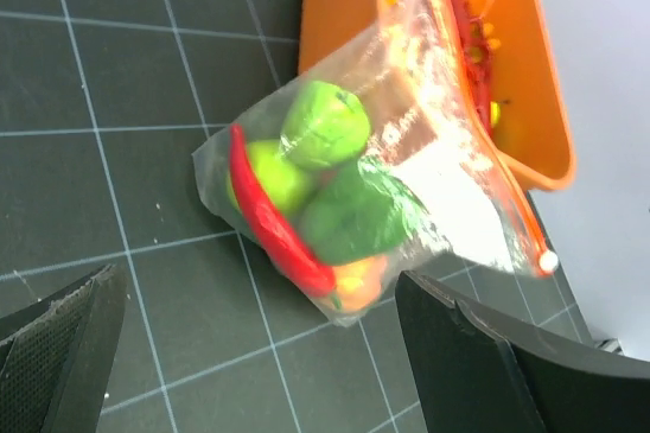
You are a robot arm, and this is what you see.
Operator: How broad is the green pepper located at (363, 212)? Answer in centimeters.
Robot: 8.7 centimeters
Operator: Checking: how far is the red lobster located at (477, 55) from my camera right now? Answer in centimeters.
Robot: 57.3 centimeters
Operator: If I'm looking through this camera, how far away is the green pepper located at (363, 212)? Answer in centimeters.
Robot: 33.6 centimeters
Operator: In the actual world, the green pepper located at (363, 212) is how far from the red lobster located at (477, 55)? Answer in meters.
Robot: 0.363 meters
